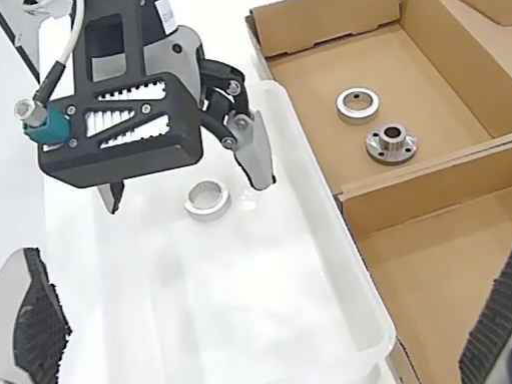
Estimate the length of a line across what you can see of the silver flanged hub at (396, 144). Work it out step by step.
Real size ≈ 5.5 cm
Edges: (366, 144), (416, 144)
Size in the image = 416 - 366 = 50 px
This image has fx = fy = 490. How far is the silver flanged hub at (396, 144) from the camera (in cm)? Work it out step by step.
Distance from the camera = focal length · real size / size in the image = 490 · 5.5 / 50 = 53.9 cm
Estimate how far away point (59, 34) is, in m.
0.722
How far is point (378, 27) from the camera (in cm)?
67.4
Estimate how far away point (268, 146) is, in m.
0.329
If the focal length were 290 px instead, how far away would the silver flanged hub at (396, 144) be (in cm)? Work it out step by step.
Distance from the camera = focal length · real size / size in the image = 290 · 5.5 / 50 = 31.9 cm
